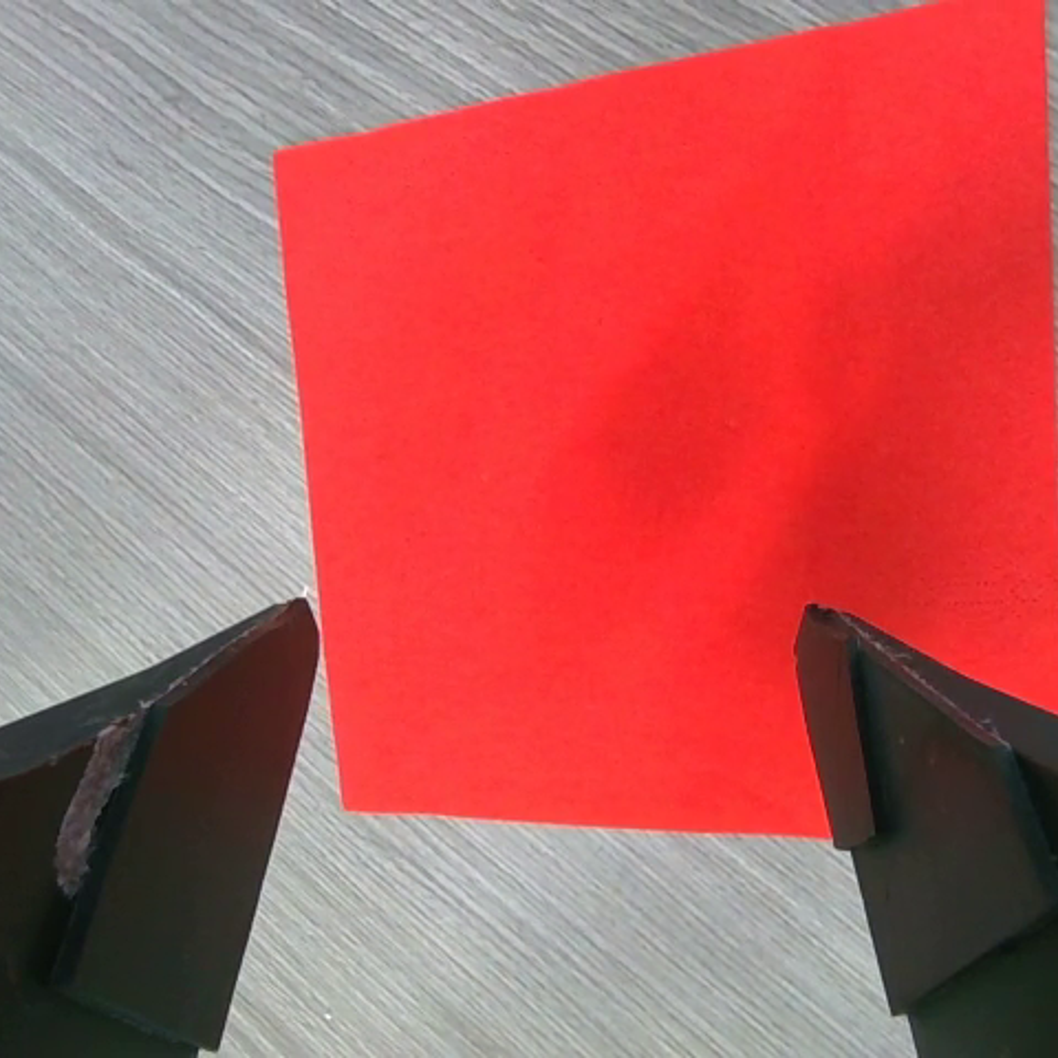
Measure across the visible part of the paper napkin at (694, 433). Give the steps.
Actual size: about 20.1 cm
Edge pixels: (655, 64), (737, 833)
Apparent size = sqrt((737 - 655)^2 + (833 - 64)^2) = 773 px
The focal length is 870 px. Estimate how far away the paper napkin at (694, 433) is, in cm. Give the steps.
Distance = focal length * actual size / apparent size = 870 * 20.1 / 773 = 22.6 cm
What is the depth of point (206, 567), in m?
0.28
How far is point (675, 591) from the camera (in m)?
0.23
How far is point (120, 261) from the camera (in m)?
0.27
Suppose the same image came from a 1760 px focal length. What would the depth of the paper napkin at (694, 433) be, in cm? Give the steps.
Distance = focal length * actual size / apparent size = 1760 * 20.1 / 773 = 45.8 cm
